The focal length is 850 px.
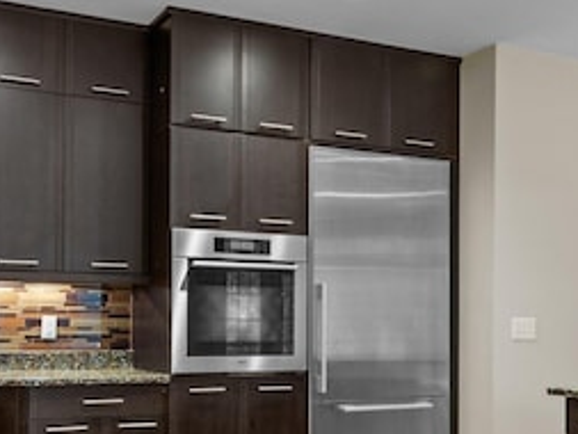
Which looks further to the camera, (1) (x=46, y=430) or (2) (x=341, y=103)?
(2) (x=341, y=103)

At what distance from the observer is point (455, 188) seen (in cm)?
488

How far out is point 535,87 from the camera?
192 inches

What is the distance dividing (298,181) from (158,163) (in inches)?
28.2

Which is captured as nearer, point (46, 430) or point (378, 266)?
point (46, 430)

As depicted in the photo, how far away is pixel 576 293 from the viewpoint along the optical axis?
490cm

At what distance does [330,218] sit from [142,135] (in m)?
1.04

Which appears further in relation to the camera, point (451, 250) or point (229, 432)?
point (451, 250)

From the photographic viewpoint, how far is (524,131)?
15.8ft

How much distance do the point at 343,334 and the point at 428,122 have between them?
1304mm

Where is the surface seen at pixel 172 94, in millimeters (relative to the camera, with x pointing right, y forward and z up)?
(-566, 4172, 579)

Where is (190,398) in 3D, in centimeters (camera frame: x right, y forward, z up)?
(-47, 397, -87)

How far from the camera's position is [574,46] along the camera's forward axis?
189 inches

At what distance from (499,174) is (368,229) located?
2.53 ft

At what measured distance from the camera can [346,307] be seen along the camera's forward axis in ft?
14.4

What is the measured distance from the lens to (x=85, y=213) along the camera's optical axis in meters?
4.15

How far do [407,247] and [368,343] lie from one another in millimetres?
578

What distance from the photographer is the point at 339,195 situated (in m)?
4.48

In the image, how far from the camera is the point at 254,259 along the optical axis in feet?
13.8

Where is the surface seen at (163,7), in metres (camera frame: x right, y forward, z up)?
(-0.61, 4.20, 0.99)

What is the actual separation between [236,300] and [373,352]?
0.82m
